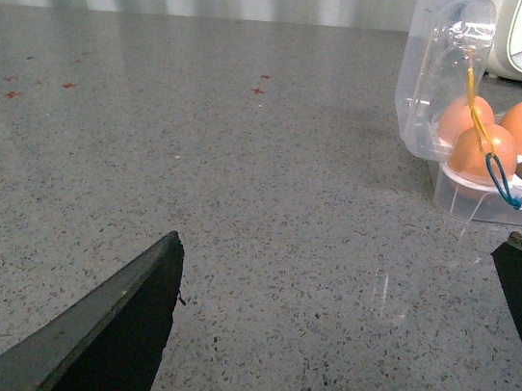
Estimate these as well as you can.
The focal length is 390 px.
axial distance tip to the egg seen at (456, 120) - 17 cm
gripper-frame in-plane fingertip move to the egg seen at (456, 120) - 10 cm right, then 4 cm down
